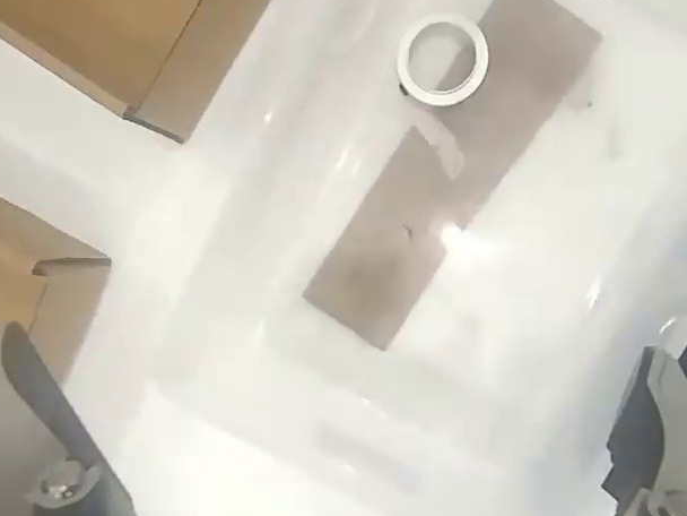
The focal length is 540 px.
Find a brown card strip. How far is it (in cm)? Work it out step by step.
Pixel: (390, 252)
Edges: (348, 326), (558, 6)
Size in the image = √((558 − 348)² + (326 − 6)²) = 383 px
Actual size ≈ 21.3 cm
Distance from the camera = focal length × actual size ÷ size in the image = 540 × 21.3 ÷ 383 = 30.0 cm
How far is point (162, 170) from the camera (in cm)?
32.3
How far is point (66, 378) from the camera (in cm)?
34.4
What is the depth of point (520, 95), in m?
0.299
